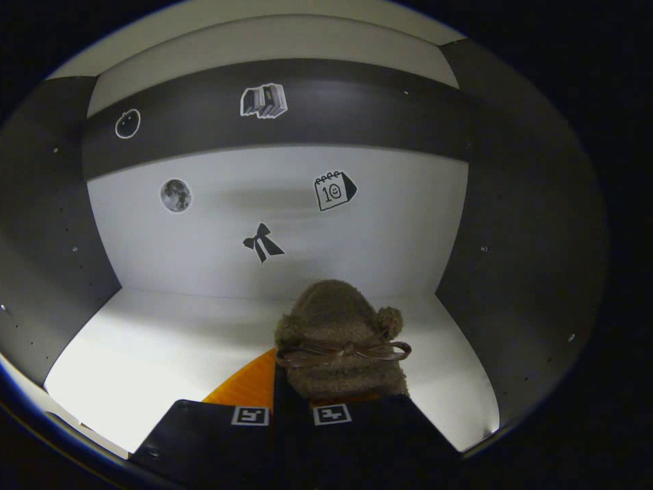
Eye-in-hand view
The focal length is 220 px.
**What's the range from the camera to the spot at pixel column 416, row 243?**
25.1 cm.

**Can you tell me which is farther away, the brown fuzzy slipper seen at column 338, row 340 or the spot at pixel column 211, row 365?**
The spot at pixel column 211, row 365.

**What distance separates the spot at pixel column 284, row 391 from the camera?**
7.8 cm.

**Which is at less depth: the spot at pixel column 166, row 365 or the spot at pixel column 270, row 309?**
The spot at pixel column 166, row 365.

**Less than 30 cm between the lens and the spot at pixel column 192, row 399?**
Yes.

